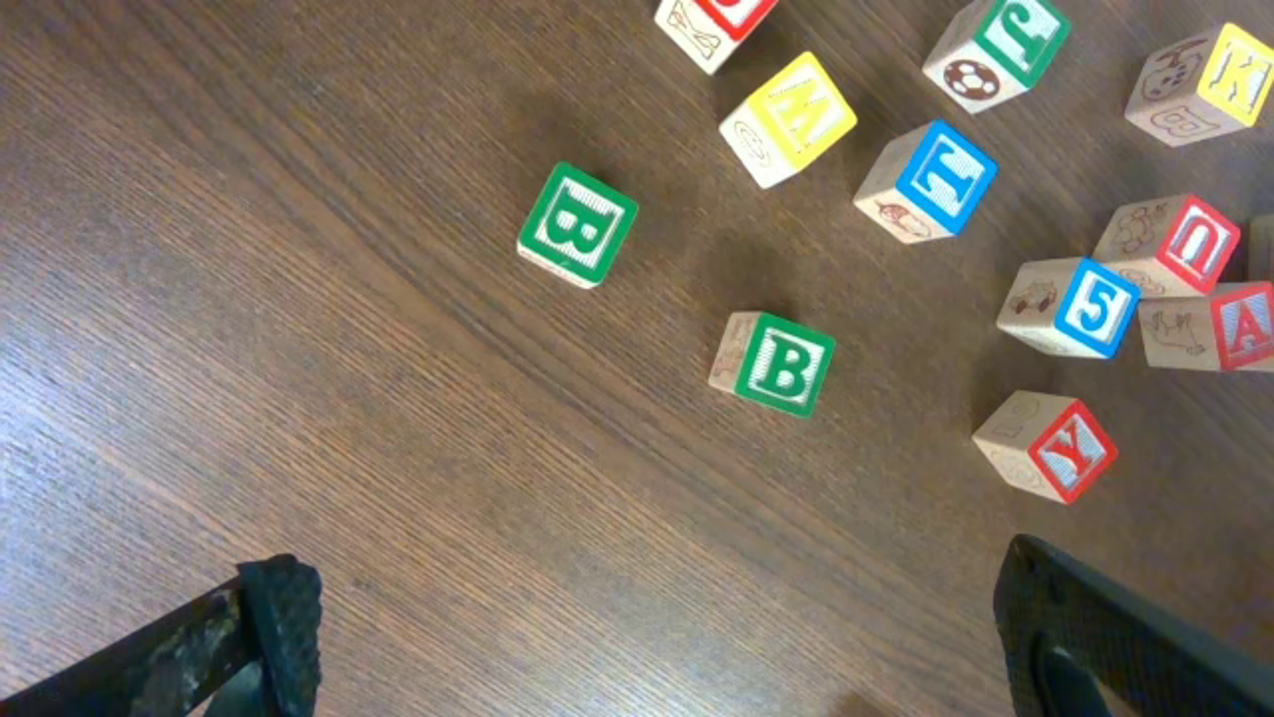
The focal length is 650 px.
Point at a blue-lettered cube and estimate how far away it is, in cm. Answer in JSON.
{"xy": [930, 178], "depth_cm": 22.5}
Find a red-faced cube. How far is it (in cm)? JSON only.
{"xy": [1042, 439], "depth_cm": 24.1}
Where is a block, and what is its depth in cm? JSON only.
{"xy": [793, 118], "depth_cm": 21.6}
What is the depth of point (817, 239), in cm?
25.2
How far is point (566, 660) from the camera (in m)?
0.244
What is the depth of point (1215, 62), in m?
0.243
